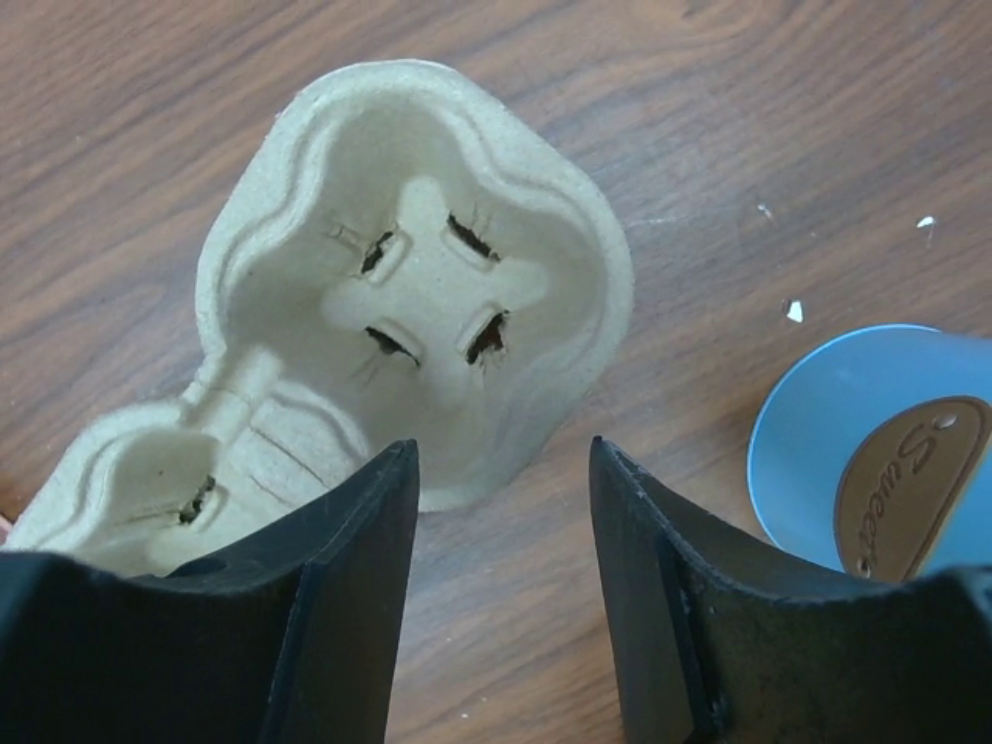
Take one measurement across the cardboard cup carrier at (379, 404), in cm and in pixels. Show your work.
Real span ≈ 9.8 cm
Edges: (195, 287), (505, 485)
Span in the image = √((505 - 195)² + (485 - 287)²) = 368 px
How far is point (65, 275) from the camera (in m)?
0.231
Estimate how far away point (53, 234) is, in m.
0.228
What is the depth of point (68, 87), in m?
0.218
